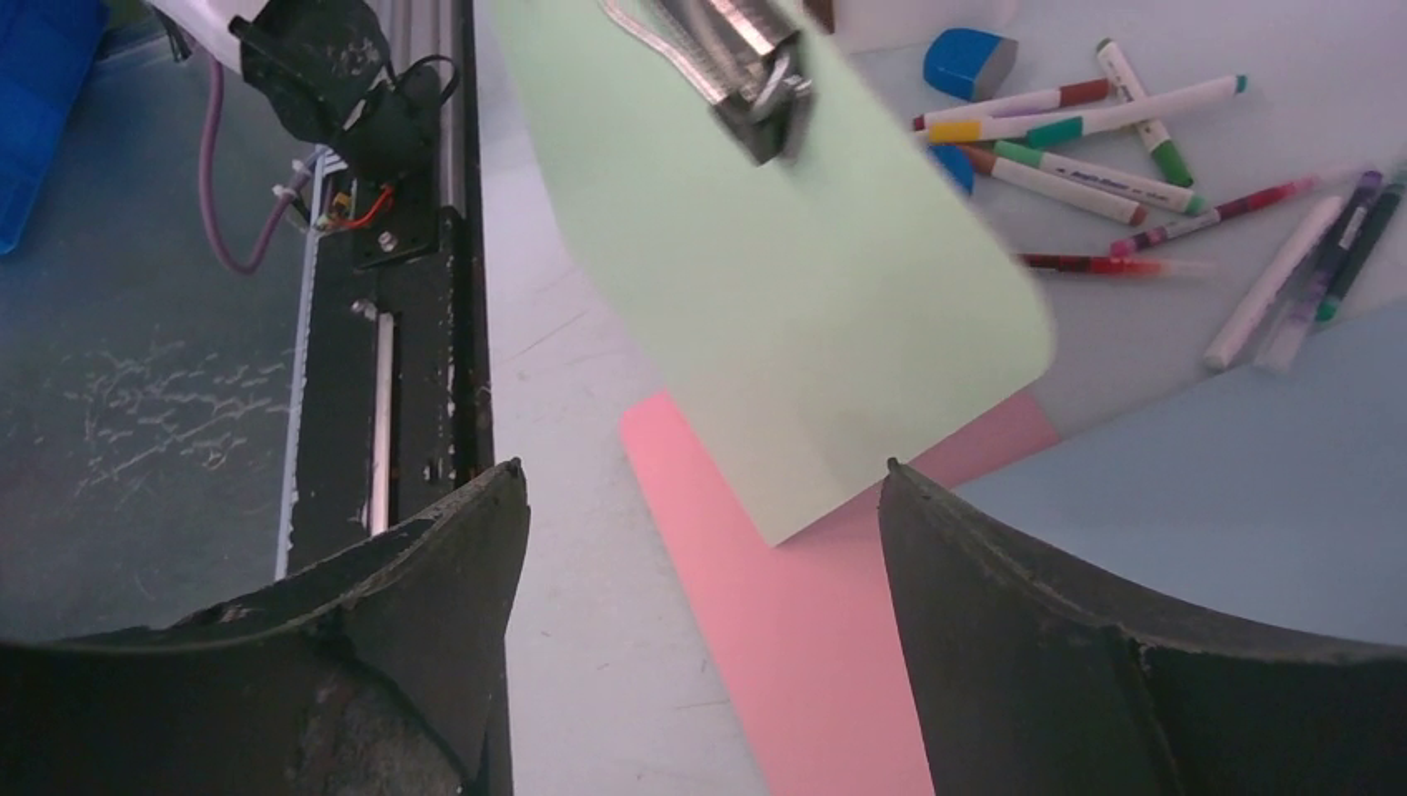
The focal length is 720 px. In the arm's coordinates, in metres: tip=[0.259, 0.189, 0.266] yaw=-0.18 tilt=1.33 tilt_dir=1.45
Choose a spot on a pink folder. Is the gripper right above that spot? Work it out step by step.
Pink folder: at (793, 612)
Going straight down, the gripper lands at: (807, 626)
Gap right in the image ≈ -0.008 m
Gap up in the image ≈ 0.008 m
Image right, in the arm's axes = (cos(yaw), sin(yaw)) = (cos(-0.18), sin(-0.18)) = (0.984, -0.179)
Image up, in the arm's axes = (-sin(yaw), cos(yaw)) = (0.179, 0.984)
Move = gap right × image right + gap up × image up = -0.008 × (0.984, -0.179) + 0.008 × (0.179, 0.984) = (-0.006, 0.009) m
Target = tip + move = (0.259, 0.189) + (-0.006, 0.009) = (0.253, 0.198) m
Distance to move = √((-0.006)² + 0.009²) = 0.011 m
Lined up (within 0.02 m)? 0.011 < 0.02, so yes
